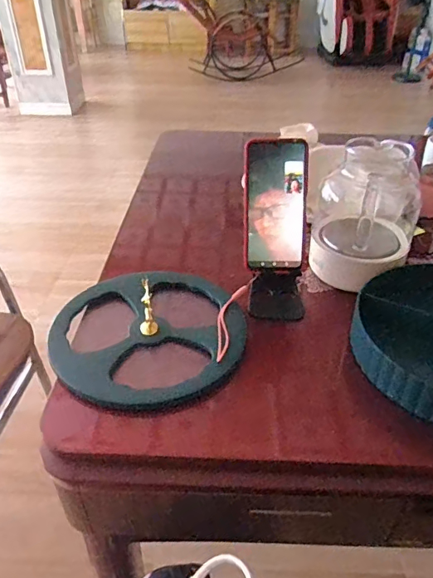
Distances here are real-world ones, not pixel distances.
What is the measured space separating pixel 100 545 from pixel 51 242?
190.3 centimetres

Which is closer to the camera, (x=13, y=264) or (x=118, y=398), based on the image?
(x=118, y=398)

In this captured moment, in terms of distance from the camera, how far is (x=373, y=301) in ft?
1.873

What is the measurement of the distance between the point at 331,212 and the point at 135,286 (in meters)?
0.295

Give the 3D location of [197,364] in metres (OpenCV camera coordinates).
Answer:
(-0.023, 0.090, 0.547)

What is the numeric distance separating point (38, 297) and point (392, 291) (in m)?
1.600

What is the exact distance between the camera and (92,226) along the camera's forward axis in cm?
229.7

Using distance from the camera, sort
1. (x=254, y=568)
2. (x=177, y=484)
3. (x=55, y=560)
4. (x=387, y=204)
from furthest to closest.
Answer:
1. (x=55, y=560)
2. (x=254, y=568)
3. (x=387, y=204)
4. (x=177, y=484)

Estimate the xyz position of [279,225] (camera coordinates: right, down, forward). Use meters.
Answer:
(0.079, -0.079, 0.575)

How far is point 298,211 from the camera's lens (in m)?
0.566

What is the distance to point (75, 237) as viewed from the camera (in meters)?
2.264

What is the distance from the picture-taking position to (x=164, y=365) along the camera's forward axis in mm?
546

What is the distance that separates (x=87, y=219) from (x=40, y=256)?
1.032 feet

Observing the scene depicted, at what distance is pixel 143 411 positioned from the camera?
1.680 feet

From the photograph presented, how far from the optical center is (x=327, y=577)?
1.019 metres

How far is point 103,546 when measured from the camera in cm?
57.7

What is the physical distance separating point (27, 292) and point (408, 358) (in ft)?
5.674

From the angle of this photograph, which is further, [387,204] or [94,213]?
[94,213]

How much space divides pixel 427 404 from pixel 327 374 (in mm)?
157

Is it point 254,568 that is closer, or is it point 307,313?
point 307,313

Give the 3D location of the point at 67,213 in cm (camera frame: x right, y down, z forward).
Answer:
(-79.4, -40.5, 246.3)

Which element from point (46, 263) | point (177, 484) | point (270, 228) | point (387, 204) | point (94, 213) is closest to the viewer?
point (177, 484)

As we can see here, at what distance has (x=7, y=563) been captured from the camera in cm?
112.9
